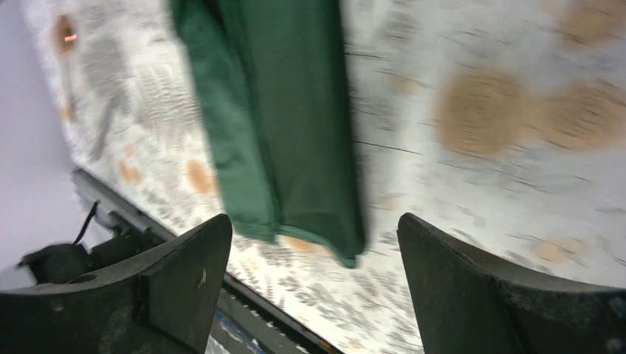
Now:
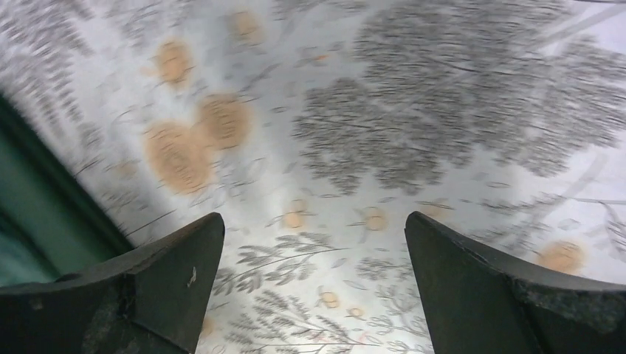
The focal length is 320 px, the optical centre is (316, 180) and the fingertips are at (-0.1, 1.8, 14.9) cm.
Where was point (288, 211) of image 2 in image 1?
[553, 241]
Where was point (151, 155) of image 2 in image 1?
[450, 92]
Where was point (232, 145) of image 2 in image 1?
[565, 146]
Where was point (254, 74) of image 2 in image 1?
out of view
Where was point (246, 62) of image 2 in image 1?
out of view
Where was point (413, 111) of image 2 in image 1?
out of view
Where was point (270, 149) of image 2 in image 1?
[613, 180]
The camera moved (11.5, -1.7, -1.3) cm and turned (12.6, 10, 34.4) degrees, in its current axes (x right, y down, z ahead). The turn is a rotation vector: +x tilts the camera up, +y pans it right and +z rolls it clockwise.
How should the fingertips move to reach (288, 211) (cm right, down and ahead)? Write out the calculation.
Same point in image 1: (553, 241)
Lens distortion: small
With the camera's turn undone = (553, 241) rotated by (-12.6, -10, -34.4) degrees = (494, 183)
Parallax in x = 494 − 288 = 206 px
Pixels from centre = 494 − 316 = 178 px
Depth = (focal length × move right − pixels from centre × move ahead) ÷ parallax = (320 × 11.5 − 178 × (-1.3)) ÷ 206 = (3680 − (-231.4)) ÷ 206 = 3911.4 ÷ 206 = 19.0 cm
Right of the camera = (x − centre x) × depth ÷ focal length = (288 − 316) × 19.0 ÷ 320 = -1.7 cm
Down from the camera = (y − centre y) × depth ÷ focal length = (211 − 180) × 19.0 ÷ 320 = 1.8 cm
From the fingertips = (right, down, depth) − fingertips = (-1.7, 1.8, 19.0) − (-0.1, 1.8, 14.9) = (-1.6, 0.0, 4.1) cm
Between the fingers? no
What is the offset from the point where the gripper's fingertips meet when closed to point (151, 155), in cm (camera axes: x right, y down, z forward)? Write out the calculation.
Same point in image 1: (450, 92)
Lens distortion: small
With the camera's turn undone = (450, 92) rotated by (-12.6, -10, -34.4) degrees = (340, 124)
Parallax in x = 340 − 151 = 189 px
Pixels from centre = 340 − 316 = 24 px
Depth = (focal length × move right − pixels from centre × move ahead) ÷ parallax = (320 × 11.5 − 24 × (-1.3)) ÷ 189 = (3680 − (-31.2)) ÷ 189 = 3711.2 ÷ 189 = 19.6 cm
Right of the camera = (x − centre x) × depth ÷ focal length = (151 − 316) × 19.6 ÷ 320 = -10.1 cm
Down from the camera = (y − centre y) × depth ÷ focal length = (155 − 180) × 19.6 ÷ 320 = -1.5 cm
From the fingertips = (right, down, depth) − fingertips = (-10.1, -1.5, 19.6) − (-0.1, 1.8, 14.9) = (-10.0, -3.3, 4.7) cm
Between the fingers? no
